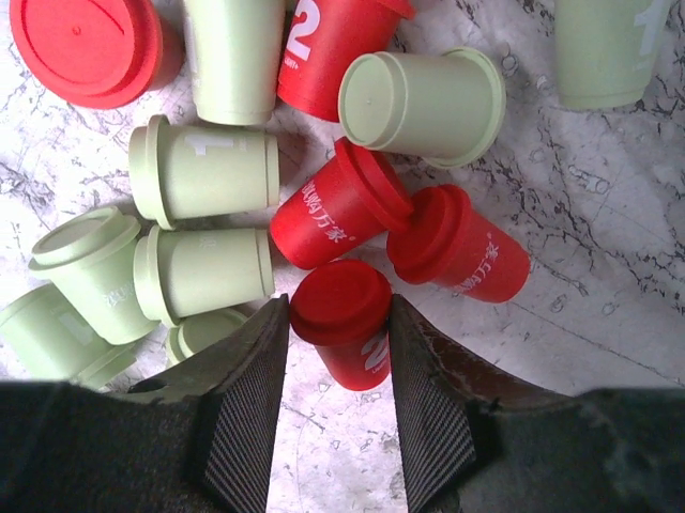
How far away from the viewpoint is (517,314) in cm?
17.7

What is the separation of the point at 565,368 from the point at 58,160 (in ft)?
0.732

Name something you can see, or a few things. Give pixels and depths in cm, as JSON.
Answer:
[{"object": "red capsule", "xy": [353, 346], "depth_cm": 13.3}]

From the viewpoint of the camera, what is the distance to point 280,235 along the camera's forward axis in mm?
143

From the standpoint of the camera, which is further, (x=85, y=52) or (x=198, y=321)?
(x=198, y=321)

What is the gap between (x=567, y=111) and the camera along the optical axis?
149 mm

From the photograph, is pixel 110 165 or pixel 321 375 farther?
pixel 321 375

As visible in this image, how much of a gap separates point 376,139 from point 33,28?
0.291 feet

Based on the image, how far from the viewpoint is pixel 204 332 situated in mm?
154

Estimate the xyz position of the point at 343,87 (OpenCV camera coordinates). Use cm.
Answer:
(0.0, -4.8, 11.8)

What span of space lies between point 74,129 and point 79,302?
0.062 meters

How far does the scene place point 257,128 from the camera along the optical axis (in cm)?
15.1

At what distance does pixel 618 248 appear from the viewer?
167 millimetres

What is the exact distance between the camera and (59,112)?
147 mm

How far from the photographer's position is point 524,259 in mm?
147

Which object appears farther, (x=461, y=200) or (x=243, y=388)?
(x=461, y=200)

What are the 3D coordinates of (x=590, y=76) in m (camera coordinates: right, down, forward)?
(0.074, -0.055, 0.125)

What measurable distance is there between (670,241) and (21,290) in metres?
0.263
